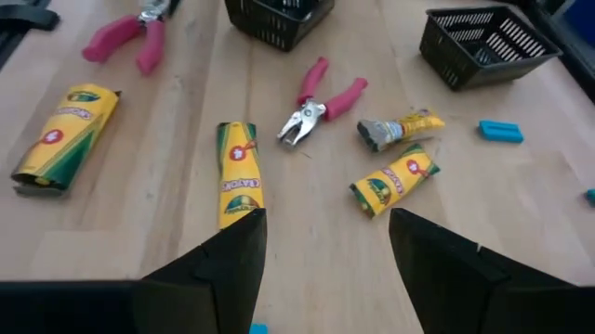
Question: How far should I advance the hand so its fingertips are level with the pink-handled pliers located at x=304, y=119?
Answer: about 20.1 centimetres

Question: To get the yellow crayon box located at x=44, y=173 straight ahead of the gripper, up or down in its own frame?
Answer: down

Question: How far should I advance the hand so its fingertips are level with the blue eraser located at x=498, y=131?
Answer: about 24.8 centimetres

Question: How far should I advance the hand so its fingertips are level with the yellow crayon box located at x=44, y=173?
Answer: about 10.6 centimetres

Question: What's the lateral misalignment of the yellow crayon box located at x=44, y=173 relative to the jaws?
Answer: 19.6 centimetres left

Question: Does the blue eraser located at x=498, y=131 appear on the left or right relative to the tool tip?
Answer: right

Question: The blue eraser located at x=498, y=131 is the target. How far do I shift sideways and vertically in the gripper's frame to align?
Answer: 22.1 centimetres right, 2.6 centimetres down

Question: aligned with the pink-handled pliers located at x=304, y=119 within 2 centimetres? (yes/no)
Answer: yes

